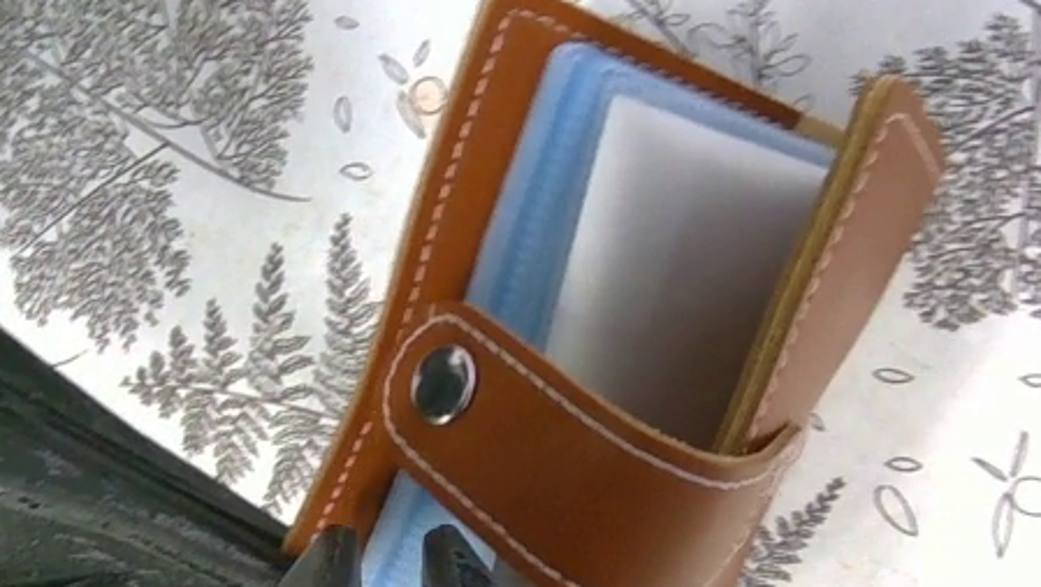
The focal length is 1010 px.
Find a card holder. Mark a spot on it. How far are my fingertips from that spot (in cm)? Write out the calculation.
Where the fingertips would meet: pixel (389, 548), depth ≈ 14.9 cm
Card holder: pixel (613, 504), depth ≈ 12.0 cm
Ahead = object depth - fingertip depth = 12.0 - 14.9 = -2.9 cm
Right of the fingertips ≈ 2.7 cm
Down from the fingertips ≈ -0.9 cm
Straight-line distance = √(ahead² + right² + down²) = √((-2.9)² + 2.7² + (-0.9)²) = 4.1 cm
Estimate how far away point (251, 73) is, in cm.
21.8
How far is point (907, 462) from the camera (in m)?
0.173
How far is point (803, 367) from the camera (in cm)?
13.3
